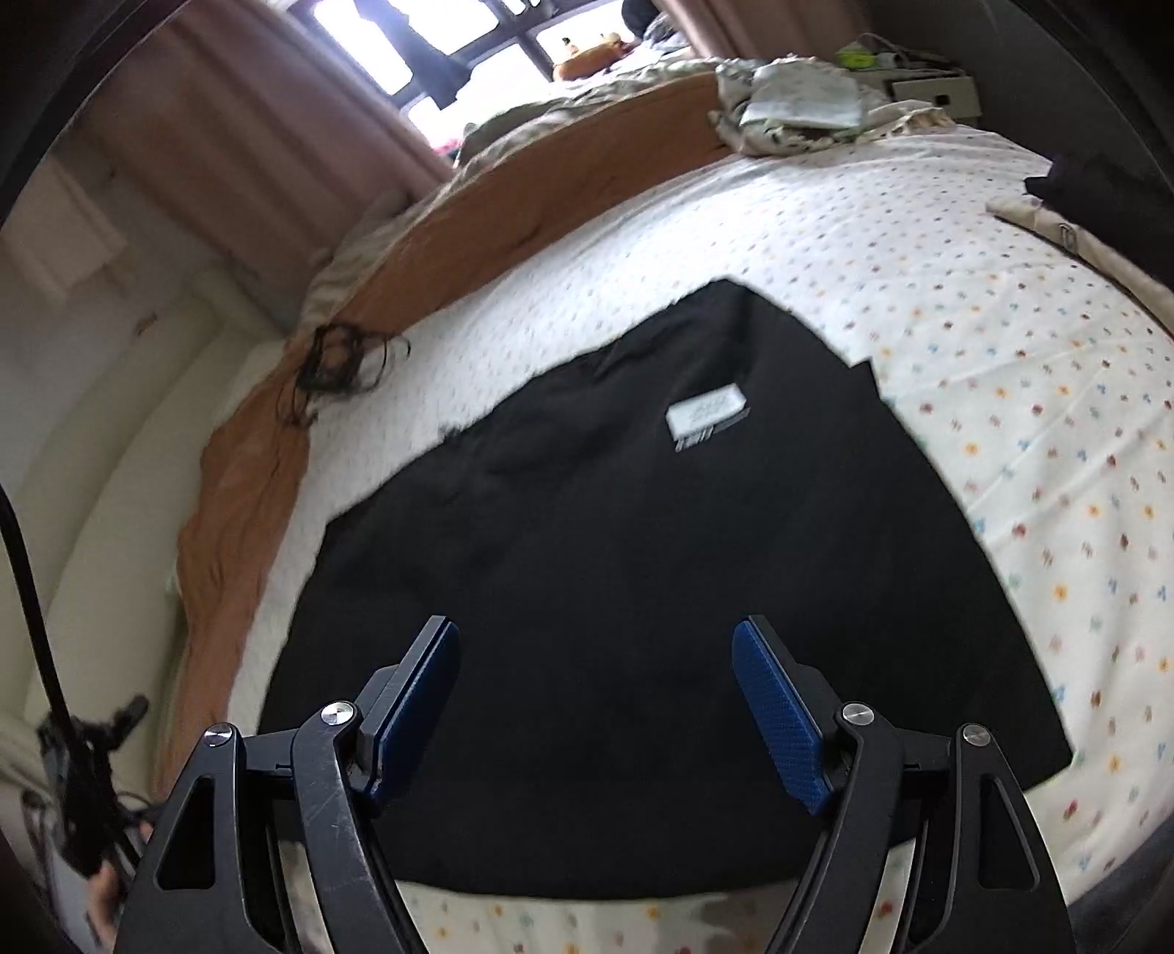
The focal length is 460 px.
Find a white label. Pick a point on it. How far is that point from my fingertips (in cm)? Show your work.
Where the fingertips would meet: pixel (598, 631), depth ≈ 12.9 cm
White label: pixel (707, 411), depth ≈ 25.6 cm
Ahead = object depth - fingertip depth = 25.6 - 12.9 = 12.7 cm
Right of the fingertips ≈ 6.5 cm
Down from the fingertips ≈ -9.2 cm
Distance = sqrt(ahead^2 + right^2 + down^2) = sqrt(12.7^2 + 6.5^2 + (-9.2)^2) = 17.0 cm
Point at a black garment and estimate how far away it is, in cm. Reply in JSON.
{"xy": [624, 558], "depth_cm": 23.2}
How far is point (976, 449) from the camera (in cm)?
16.5
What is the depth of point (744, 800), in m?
0.141
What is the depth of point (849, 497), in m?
0.185
